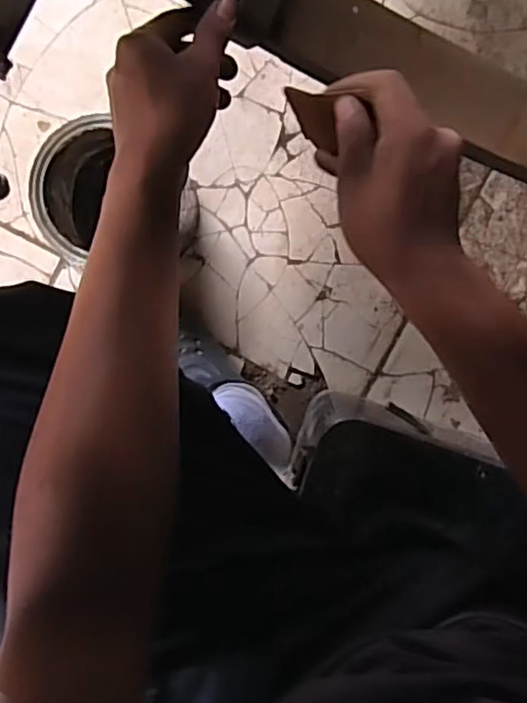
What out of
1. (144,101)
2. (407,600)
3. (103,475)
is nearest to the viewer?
(103,475)

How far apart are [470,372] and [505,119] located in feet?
0.793

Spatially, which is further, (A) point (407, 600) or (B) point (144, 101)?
(A) point (407, 600)

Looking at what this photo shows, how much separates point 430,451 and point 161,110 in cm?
34.6

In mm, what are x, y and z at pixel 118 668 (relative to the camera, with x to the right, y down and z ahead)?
(-68, 146, 302)

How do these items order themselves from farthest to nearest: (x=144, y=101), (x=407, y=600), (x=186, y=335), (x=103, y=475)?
1. (x=186, y=335)
2. (x=407, y=600)
3. (x=144, y=101)
4. (x=103, y=475)

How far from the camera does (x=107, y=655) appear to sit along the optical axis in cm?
30.2

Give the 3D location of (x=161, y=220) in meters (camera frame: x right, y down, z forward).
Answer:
(-0.061, -0.078, 0.379)

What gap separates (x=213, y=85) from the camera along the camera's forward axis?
15.70 inches

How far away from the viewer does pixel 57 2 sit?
0.758 metres

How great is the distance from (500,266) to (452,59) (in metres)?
0.334

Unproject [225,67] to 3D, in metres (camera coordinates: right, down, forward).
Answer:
(-0.027, -0.199, 0.446)

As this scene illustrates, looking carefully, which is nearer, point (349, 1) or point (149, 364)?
point (149, 364)

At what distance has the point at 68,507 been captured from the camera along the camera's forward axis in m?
0.318

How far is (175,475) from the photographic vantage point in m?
0.360

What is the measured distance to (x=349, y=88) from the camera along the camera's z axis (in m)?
0.410

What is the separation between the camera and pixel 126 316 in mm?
356

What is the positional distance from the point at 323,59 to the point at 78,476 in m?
0.344

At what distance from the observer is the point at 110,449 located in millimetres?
334

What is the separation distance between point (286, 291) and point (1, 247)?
0.356 meters

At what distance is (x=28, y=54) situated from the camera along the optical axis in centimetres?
76.5

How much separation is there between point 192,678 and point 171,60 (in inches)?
14.66
